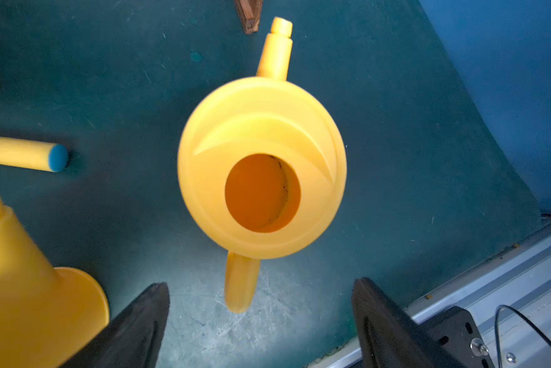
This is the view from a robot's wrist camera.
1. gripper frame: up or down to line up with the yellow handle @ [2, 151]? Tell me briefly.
The gripper should go up.
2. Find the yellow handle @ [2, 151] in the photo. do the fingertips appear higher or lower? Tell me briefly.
In the photo, the fingertips appear lower than the yellow handle @ [2, 151].
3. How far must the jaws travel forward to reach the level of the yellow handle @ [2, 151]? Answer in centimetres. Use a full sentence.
Depth-wise, along the approach, the yellow handle @ [2, 151] lies in front of the fingers by 11.9 centimetres.
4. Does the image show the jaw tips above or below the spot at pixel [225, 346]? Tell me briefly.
The jaw tips appear above the spot at pixel [225, 346] in the image.
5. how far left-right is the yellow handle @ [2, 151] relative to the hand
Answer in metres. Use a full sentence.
The lateral offset of the yellow handle @ [2, 151] from the gripper fingertips is 0.229 metres left.
